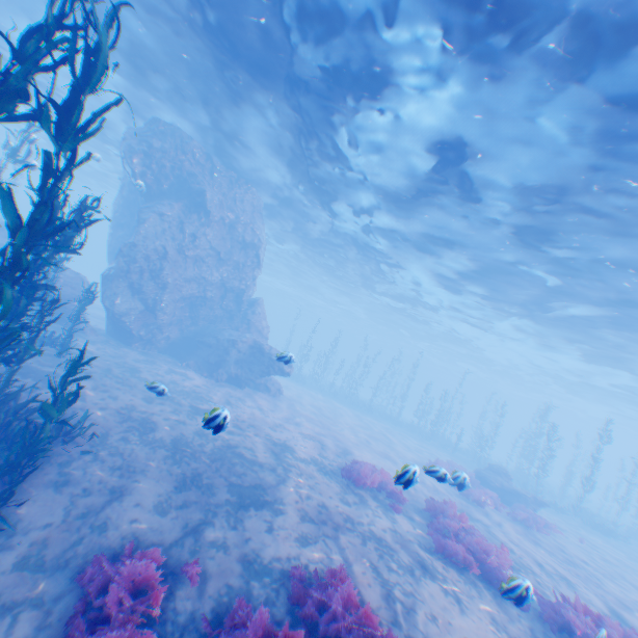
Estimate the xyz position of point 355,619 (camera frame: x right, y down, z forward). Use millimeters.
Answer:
(599, 4880, 5431)

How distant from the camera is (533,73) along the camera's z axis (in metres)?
8.63

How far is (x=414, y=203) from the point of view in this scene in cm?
1690

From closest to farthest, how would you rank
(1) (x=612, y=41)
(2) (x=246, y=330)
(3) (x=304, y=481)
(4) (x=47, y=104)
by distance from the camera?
1. (4) (x=47, y=104)
2. (1) (x=612, y=41)
3. (3) (x=304, y=481)
4. (2) (x=246, y=330)

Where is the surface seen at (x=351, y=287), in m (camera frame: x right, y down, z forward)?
(3.99, -3.90, 40.52)

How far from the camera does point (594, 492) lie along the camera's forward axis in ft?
229

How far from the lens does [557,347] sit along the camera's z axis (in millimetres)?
29826

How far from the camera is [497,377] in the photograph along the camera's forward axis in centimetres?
6204

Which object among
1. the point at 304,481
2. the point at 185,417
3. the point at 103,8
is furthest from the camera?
the point at 103,8

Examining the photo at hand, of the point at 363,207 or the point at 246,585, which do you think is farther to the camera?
the point at 363,207

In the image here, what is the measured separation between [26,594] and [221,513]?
11.3 ft

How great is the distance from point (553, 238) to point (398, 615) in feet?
51.1

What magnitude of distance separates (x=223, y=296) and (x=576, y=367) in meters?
34.7

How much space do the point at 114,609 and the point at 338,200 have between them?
19.4m

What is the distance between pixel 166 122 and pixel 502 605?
25.5 meters

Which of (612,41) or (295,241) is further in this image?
(295,241)

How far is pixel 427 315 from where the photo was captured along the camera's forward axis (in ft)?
126

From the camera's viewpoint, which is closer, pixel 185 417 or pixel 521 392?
pixel 185 417

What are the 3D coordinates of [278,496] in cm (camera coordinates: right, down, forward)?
(-108, 476, 899)

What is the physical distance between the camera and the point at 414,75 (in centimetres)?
1009

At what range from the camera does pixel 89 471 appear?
7.56 meters

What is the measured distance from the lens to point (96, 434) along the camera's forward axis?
28.8 ft

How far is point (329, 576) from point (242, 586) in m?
1.59
